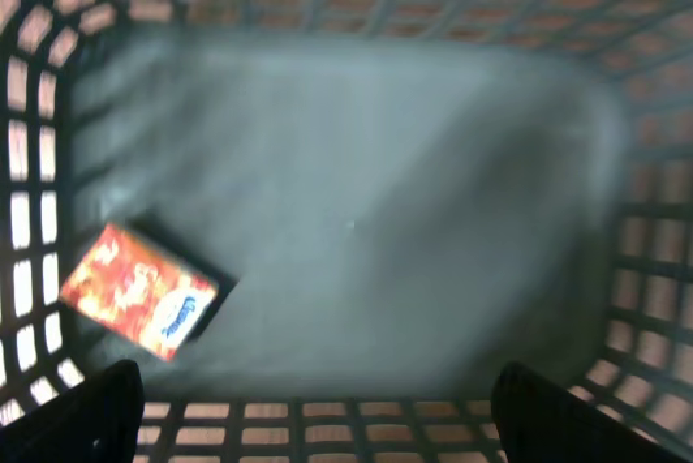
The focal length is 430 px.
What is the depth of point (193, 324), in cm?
25.1
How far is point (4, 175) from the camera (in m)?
0.204
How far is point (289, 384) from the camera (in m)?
0.285
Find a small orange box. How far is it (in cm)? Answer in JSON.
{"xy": [132, 287], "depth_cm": 24.5}
